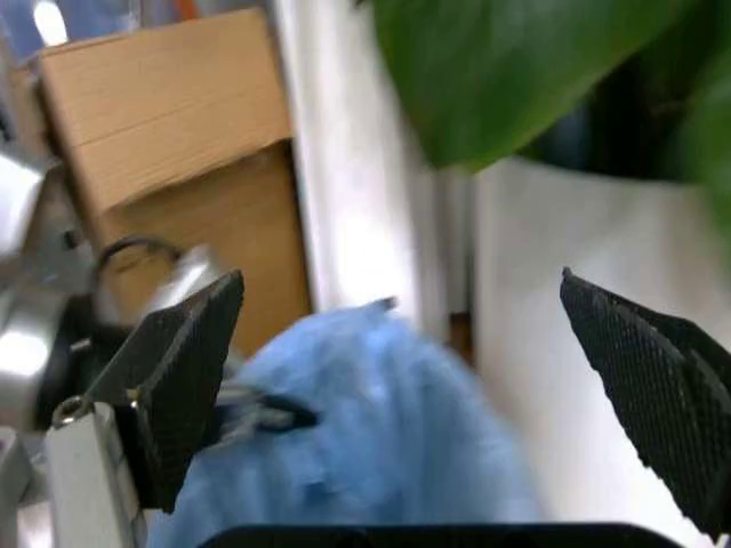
Query: From the camera's point of view, is point (408,271) or point (26,359) farther away?
Result: Point (408,271).
Query: Compute the depth of point (66,384) in camera coordinates.
Result: 8.8 inches.
Query: what is distance of point (151,277) to the camera
Result: 25.5 inches.
Query: Depth of point (311,338) from the viewer?
Result: 11.7 inches.
Query: Camera-to-point (107,222) range?
Result: 22.9 inches.
Query: Quick one: depth of point (69,103)?
Result: 20.0 inches.
